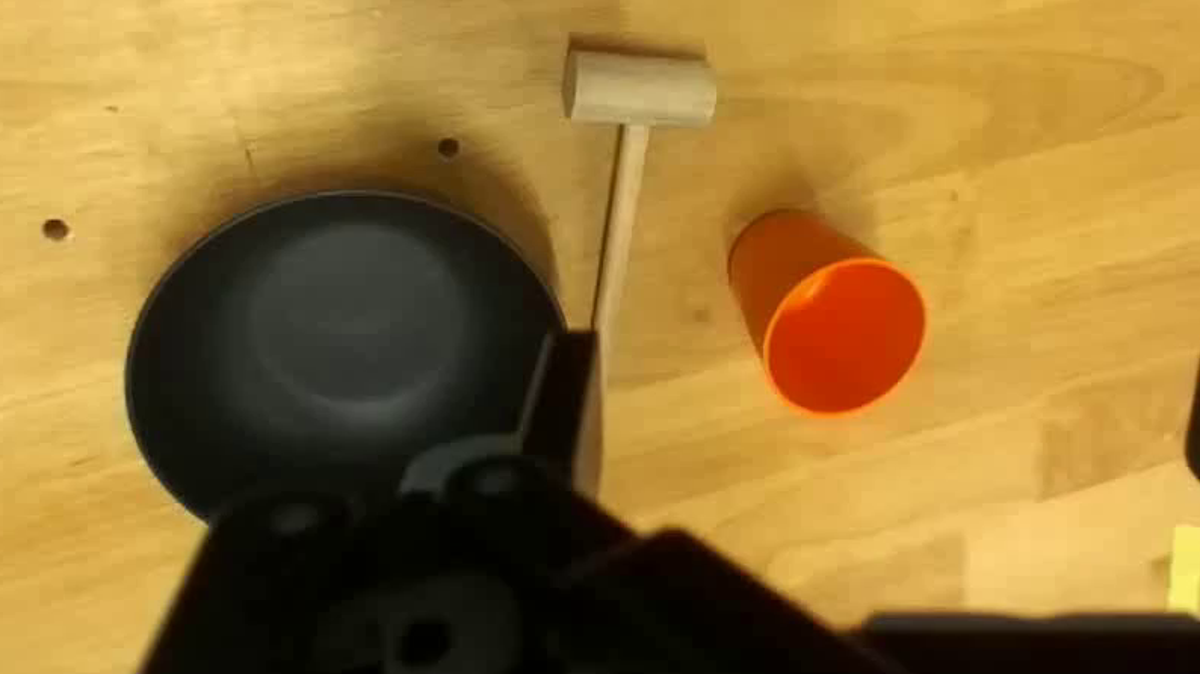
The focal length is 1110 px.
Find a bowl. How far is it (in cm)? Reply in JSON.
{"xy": [346, 348], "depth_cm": 50.8}
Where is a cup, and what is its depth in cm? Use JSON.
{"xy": [836, 318], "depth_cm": 54.8}
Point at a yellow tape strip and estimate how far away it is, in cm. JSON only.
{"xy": [1184, 567], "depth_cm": 74.0}
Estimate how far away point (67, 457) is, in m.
0.505
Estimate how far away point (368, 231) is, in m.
0.489
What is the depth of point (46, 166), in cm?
45.2
